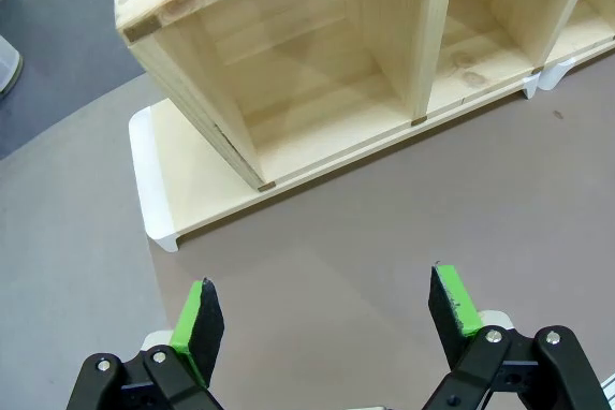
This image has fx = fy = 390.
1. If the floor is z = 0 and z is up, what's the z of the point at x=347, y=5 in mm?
Its height is 96 millimeters.
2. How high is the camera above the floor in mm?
It's 468 millimeters up.
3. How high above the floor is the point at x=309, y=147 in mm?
It's 68 millimeters up.
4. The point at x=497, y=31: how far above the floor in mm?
Its height is 69 millimeters.
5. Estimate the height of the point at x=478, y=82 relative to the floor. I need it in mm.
Its height is 70 millimeters.
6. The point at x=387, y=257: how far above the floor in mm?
Its height is 0 millimeters.
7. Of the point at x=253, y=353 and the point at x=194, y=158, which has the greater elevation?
It's the point at x=194, y=158.
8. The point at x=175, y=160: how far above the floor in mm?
Its height is 50 millimeters.
